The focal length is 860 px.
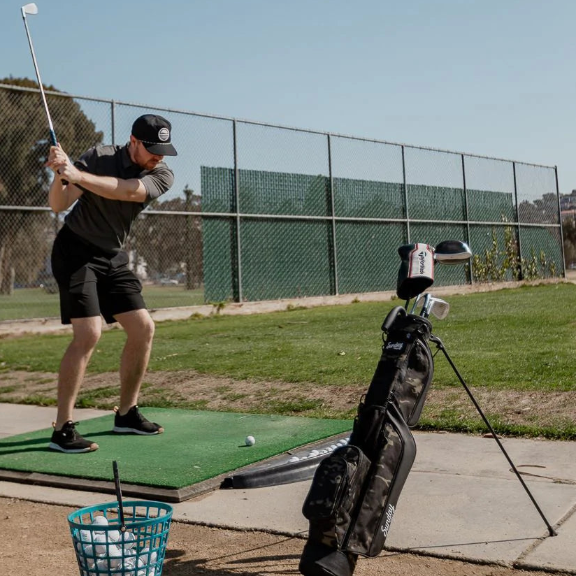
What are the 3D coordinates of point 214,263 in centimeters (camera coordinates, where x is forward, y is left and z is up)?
(1670, 144, 48)

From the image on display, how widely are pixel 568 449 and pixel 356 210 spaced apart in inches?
598

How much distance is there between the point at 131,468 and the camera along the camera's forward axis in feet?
16.9

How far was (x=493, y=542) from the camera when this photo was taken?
12.1 feet

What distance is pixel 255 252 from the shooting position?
17.4 metres

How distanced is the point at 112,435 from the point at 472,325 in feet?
20.0

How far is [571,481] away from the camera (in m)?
4.51

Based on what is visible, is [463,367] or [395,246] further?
[395,246]

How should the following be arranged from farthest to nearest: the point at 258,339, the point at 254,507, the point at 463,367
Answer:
1. the point at 258,339
2. the point at 463,367
3. the point at 254,507

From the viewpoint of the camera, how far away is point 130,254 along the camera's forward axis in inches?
616

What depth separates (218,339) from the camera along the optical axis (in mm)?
11538

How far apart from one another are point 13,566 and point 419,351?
1988mm

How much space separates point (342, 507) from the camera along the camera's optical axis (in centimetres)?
319

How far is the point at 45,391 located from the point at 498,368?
4.46 metres

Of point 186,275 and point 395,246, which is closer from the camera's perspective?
point 186,275

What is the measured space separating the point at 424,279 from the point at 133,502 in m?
1.52

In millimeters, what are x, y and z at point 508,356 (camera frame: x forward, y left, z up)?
(8036, -2064, -646)

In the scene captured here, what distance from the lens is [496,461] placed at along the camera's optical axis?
5.08m

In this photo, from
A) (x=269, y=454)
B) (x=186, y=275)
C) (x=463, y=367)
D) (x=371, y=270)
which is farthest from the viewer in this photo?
(x=371, y=270)

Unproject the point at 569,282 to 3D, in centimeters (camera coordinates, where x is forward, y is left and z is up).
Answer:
(2670, -871, 16)

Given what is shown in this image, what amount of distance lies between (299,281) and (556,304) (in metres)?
6.09

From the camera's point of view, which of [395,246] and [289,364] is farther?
[395,246]

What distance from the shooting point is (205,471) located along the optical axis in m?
5.01
